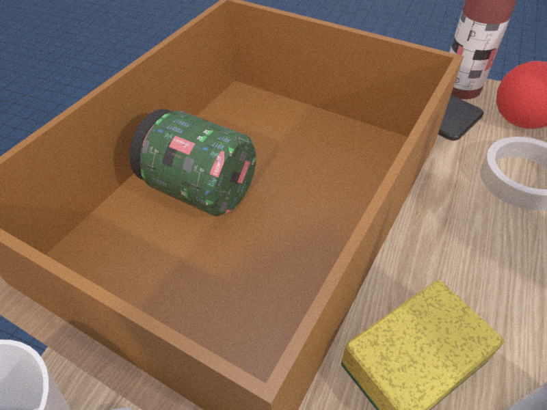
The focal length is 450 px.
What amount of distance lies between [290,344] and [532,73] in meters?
0.459

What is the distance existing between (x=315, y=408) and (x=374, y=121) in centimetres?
35.9

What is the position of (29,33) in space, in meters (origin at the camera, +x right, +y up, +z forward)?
(-1.085, 0.766, 1.998)

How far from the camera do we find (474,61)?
1.885 feet

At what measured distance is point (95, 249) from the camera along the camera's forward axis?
45.9cm

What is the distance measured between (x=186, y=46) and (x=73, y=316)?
12.81 inches

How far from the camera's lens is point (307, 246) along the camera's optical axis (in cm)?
45.6

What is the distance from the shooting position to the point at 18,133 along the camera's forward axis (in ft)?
5.053

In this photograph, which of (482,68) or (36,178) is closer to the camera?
(36,178)

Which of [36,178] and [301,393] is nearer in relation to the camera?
[301,393]

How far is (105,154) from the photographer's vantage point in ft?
1.564

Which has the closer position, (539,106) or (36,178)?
(36,178)

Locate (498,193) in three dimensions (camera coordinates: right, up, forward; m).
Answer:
(0.248, 0.013, 0.494)

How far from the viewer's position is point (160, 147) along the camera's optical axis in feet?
1.444

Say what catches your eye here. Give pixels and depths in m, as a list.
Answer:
- sponge (420, 350): 0.345 m
- jar (193, 160): 0.426 m

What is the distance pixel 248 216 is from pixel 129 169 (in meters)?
0.155

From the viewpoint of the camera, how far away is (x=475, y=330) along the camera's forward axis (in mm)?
355

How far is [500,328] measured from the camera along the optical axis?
398mm
